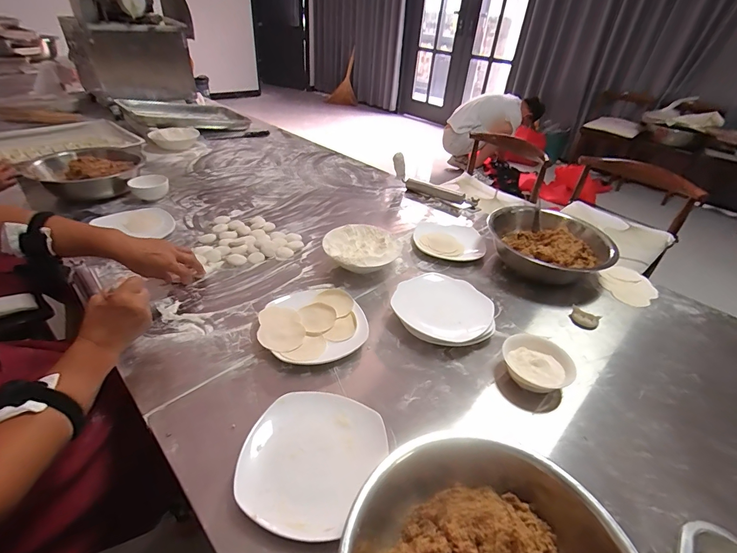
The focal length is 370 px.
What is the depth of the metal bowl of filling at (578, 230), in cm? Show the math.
Edges: (487, 228), (618, 254)
True size ≈ 32.5 cm
Size in pixels = √((618 − 487)² + (254 − 228)²) = 134 px
Distance from the camera = focal length × true size / size in pixels = 370 × 32.5 / 134 = 89.7 cm
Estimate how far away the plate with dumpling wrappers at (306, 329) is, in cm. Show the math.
Edges: (257, 329), (368, 328)
True size ≈ 20.3 cm
Size in pixels = √((368 − 257)² + (329 − 328)²) = 111 px
Distance from the camera = focal length × true size / size in pixels = 370 × 20.3 / 111 = 67.7 cm
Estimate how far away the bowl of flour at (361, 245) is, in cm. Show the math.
Edges: (324, 236), (397, 258)
True size ≈ 17.5 cm
Size in pixels = √((397 − 324)² + (258 − 236)²) = 76 px
Distance from the camera = focal length × true size / size in pixels = 370 × 17.5 / 76 = 85.2 cm
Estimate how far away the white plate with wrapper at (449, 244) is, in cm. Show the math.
Edges: (412, 238), (485, 247)
True size ≈ 19.1 cm
Size in pixels = √((485 − 412)² + (247 − 238)²) = 74 px
Distance from the camera = focal length × true size / size in pixels = 370 × 19.1 / 74 = 95.5 cm
